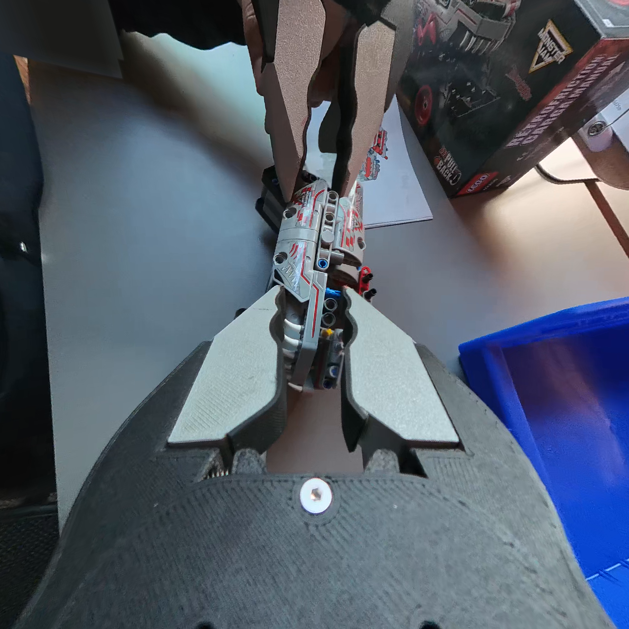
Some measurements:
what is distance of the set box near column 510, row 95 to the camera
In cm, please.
Somewhere near 20.7 centimetres.
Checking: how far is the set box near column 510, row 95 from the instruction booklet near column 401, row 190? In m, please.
The distance is about 0.104 metres.
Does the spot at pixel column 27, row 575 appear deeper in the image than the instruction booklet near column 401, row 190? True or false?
false
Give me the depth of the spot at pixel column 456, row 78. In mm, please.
Roughly 241 millimetres.
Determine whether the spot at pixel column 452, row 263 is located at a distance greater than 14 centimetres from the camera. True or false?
true
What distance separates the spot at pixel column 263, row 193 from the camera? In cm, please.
Around 18.6 centimetres.
